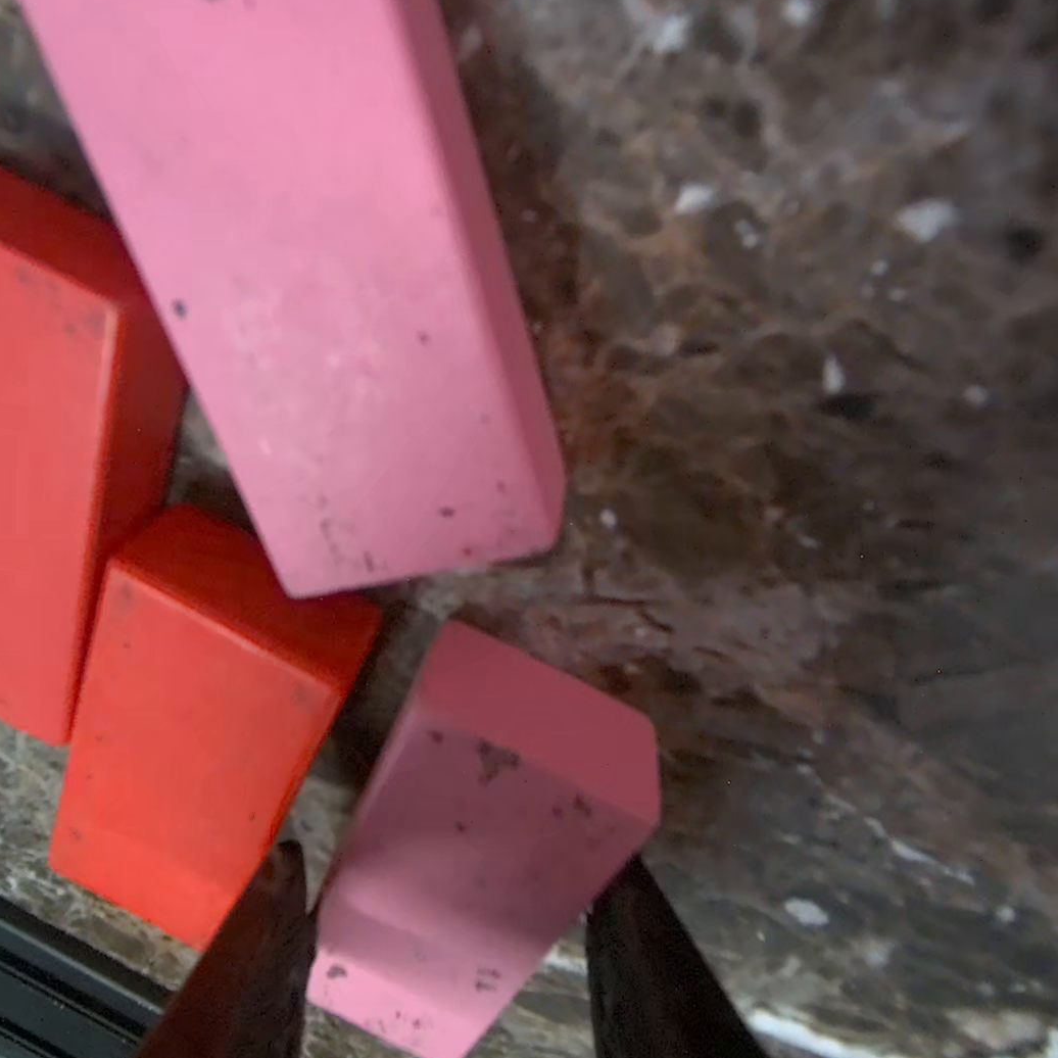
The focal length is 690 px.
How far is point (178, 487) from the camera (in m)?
0.09
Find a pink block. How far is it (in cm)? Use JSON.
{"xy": [511, 799], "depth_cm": 7.4}
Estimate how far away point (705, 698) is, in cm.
8.3
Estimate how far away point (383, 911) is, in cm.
8.7
